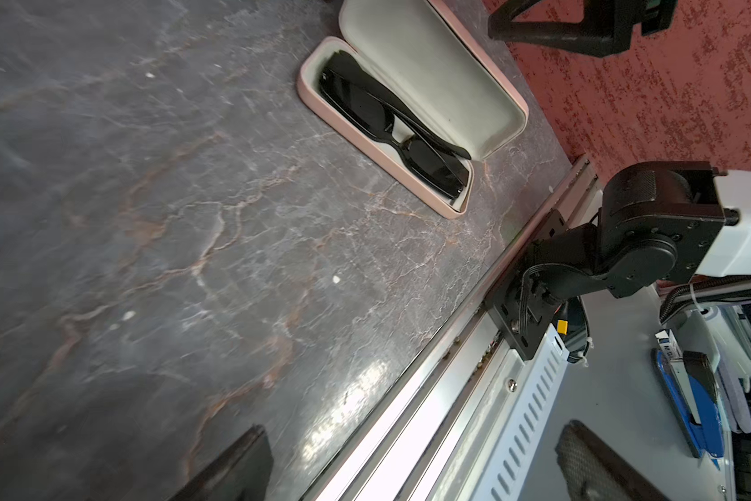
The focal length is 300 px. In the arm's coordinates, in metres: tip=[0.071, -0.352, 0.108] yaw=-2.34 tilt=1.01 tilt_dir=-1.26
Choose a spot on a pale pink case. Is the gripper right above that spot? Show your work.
Pale pink case: at (412, 45)
Where the gripper would land: (310, 419)
Gap right in the picture ≈ 0.035 m
Gap up in the picture ≈ 0.264 m
Picture right, in the arm's axes = (cos(yaw), sin(yaw)) = (cos(-2.34), sin(-2.34)) = (-0.696, -0.718)
Picture up, in the arm's axes = (-sin(yaw), cos(yaw)) = (0.718, -0.696)
Move = gap right × picture right + gap up × picture up = 0.035 × (-0.696, -0.718) + 0.264 × (0.718, -0.696) = (0.165, -0.209) m
New position = tip + move = (0.071, -0.352) + (0.165, -0.209) = (0.236, -0.561) m
Length of the move = √(0.165² + (-0.209)²) = 0.266 m
Lined up (within 0.02 m)? 0.266 ≥ 0.02, so no
